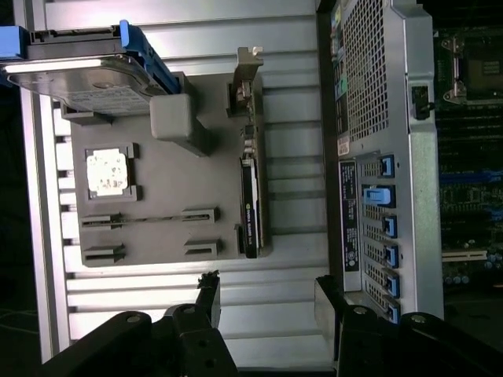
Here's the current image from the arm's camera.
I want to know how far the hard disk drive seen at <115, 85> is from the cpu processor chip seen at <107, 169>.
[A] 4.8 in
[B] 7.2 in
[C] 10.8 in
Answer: [A]
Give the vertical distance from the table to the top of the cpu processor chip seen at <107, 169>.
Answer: 0.9 in
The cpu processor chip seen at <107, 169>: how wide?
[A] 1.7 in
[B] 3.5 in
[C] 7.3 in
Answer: [A]
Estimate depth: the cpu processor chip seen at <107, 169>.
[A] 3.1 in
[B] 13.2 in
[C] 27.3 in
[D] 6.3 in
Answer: [B]
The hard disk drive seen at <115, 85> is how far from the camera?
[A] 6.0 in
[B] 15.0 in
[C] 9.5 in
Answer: [C]
